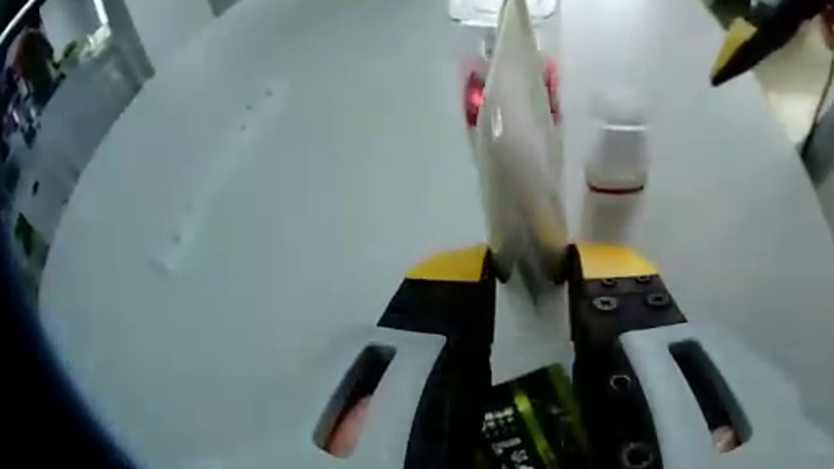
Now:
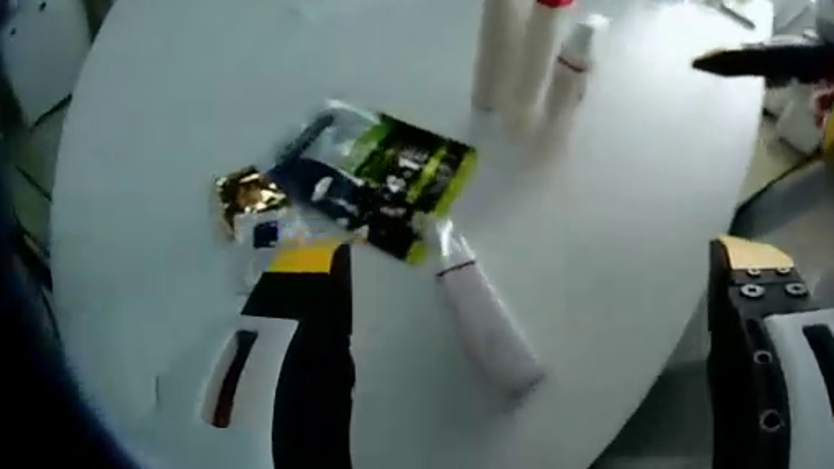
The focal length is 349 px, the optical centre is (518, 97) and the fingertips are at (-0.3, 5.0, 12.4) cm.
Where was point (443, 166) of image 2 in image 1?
[537, 400]
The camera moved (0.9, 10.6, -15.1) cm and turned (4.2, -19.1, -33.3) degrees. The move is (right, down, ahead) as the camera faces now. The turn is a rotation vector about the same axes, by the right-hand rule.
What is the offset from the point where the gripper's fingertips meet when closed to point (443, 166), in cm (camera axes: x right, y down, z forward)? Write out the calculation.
Match in image 1: (537, 400)
Lens distortion: too large to triangulate
Depth by eye ≈ 27.4 cm
Right of the camera ≈ -6.1 cm
Down from the camera ≈ 5.6 cm
From the fingertips = (right, down, depth) - fingertips = (-6.1, 5.6, 27.4) - (-0.3, 5.0, 12.4) = (-5.8, 0.6, 15.0) cm
Is that point where the fingertips would close? no
